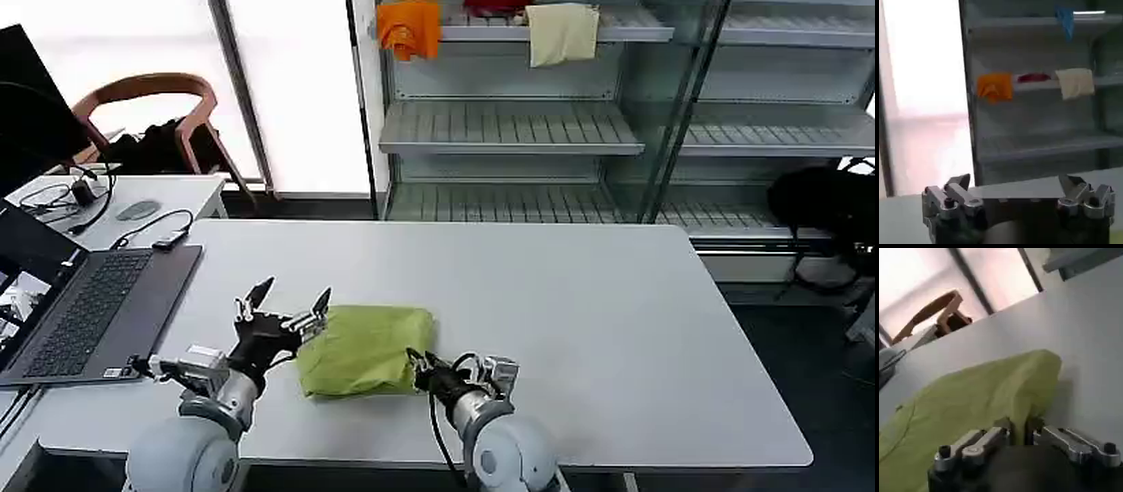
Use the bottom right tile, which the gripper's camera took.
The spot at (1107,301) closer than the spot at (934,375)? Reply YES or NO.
YES
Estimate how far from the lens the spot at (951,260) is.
I'd estimate 185.3 cm.
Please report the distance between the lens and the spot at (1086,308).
It's about 37.5 cm away.
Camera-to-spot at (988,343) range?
Around 48.7 cm.
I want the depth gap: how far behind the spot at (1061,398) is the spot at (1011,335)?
Something like 20.9 cm.
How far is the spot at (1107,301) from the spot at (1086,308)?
Roughly 3.1 cm in a straight line.
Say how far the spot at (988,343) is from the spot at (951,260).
The distance is about 159.5 cm.
